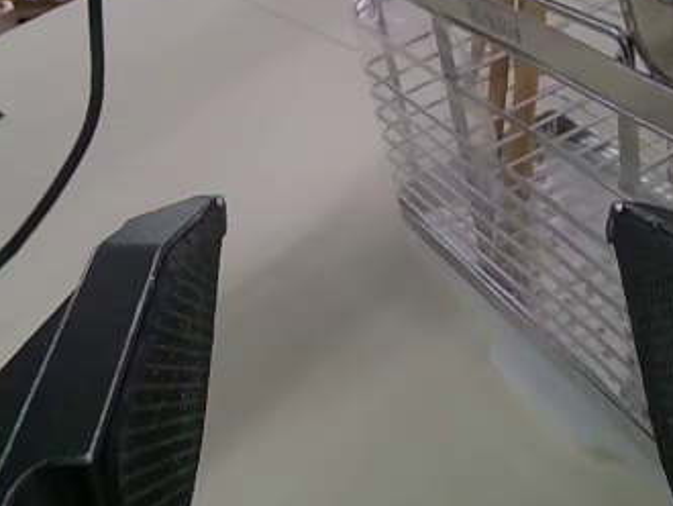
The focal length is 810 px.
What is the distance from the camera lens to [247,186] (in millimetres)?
408

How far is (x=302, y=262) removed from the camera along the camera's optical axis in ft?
1.17

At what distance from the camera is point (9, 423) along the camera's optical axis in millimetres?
61

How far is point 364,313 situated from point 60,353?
262 millimetres

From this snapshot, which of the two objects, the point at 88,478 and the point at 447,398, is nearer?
the point at 88,478

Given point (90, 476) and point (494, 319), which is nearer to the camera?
point (90, 476)

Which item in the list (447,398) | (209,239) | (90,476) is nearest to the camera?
(90,476)

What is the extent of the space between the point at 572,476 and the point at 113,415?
8.64 inches

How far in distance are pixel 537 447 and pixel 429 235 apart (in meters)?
0.11

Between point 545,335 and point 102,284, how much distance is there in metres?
0.24

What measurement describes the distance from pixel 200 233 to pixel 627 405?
207 mm

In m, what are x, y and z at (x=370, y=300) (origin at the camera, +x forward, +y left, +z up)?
(0.330, -0.013, -0.019)

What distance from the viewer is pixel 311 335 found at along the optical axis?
1.061 feet

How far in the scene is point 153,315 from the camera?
70 millimetres

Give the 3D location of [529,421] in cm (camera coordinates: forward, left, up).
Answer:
(27.2, -6.3, -5.4)

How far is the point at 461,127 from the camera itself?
10.98 inches

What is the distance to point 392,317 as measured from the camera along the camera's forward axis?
32.0 centimetres

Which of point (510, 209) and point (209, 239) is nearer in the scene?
point (209, 239)

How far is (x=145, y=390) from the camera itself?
0.220 feet

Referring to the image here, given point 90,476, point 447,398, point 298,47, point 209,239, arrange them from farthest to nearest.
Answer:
point 298,47 > point 447,398 > point 209,239 > point 90,476

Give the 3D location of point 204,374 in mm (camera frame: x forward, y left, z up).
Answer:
(86, 14, -13)

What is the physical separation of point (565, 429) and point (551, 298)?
1.81 inches

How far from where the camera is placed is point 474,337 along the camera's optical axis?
0.996ft
